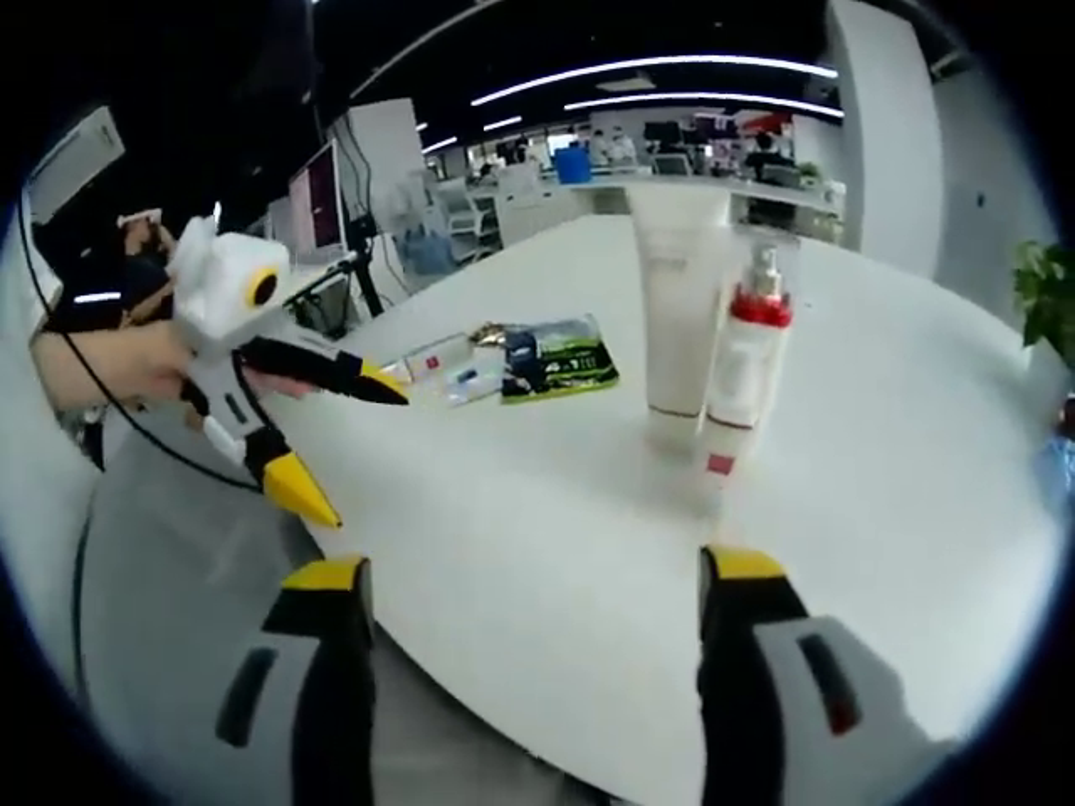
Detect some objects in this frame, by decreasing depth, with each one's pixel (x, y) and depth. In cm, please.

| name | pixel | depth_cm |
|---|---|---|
| computer monitor | [667, 131] | 361.2 |
| white office chair | [472, 229] | 314.6 |
| computer monitor | [706, 126] | 314.4 |
| computer monitor | [662, 163] | 275.4 |
| computer monitor | [778, 175] | 222.6 |
| computer monitor | [314, 193] | 54.8 |
| small white packet | [447, 353] | 40.6 |
| small white packet | [479, 378] | 37.9 |
| black green packet | [565, 356] | 37.7 |
| white squeeze tube | [684, 237] | 16.7 |
| white red pump bottle | [748, 353] | 14.1 |

